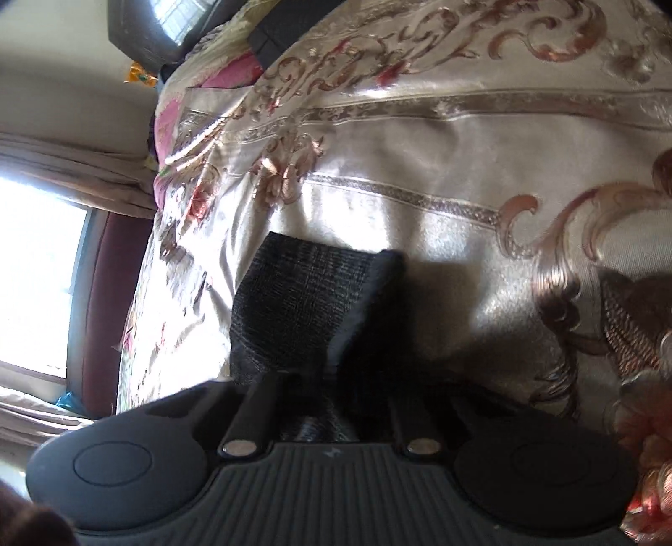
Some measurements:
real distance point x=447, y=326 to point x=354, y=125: 0.140 metres
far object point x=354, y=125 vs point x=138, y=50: point x=138, y=50
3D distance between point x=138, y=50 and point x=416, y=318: 1.460 metres
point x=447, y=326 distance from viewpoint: 0.103 metres
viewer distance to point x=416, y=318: 0.112 metres
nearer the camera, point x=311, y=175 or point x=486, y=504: point x=486, y=504
